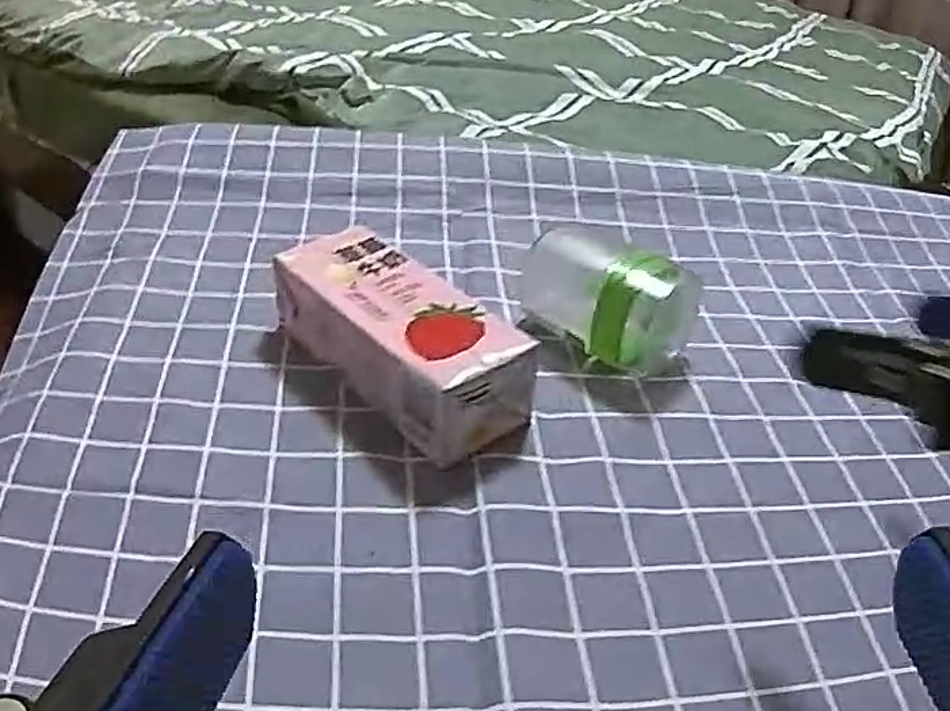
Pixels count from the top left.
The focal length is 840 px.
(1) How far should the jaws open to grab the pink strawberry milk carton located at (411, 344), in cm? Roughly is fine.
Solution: Roughly 6 centimetres.
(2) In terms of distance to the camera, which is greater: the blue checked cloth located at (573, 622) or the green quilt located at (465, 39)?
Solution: The green quilt is the more distant one.
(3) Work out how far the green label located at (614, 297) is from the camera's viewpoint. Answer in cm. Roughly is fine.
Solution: 36 centimetres, roughly.
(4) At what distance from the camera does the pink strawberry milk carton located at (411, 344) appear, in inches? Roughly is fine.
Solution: Estimated at 12 inches.
